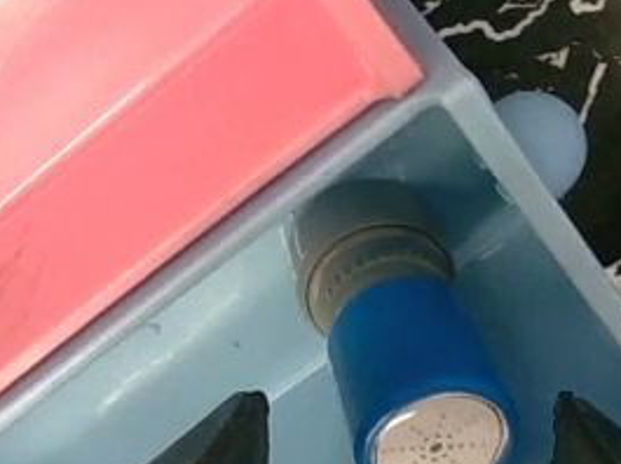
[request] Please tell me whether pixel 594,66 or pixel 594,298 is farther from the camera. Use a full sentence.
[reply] When pixel 594,66 and pixel 594,298 are compared by camera distance, the farther is pixel 594,66.
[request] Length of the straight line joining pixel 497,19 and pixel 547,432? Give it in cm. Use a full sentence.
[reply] Measured in 3D, the distance from pixel 497,19 to pixel 547,432 is 8.3 centimetres.
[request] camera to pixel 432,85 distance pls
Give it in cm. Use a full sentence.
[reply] Pixel 432,85 has a depth from the camera of 10.7 centimetres.
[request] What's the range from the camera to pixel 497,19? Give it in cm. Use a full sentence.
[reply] Pixel 497,19 lies at roughly 18.3 centimetres from the camera.
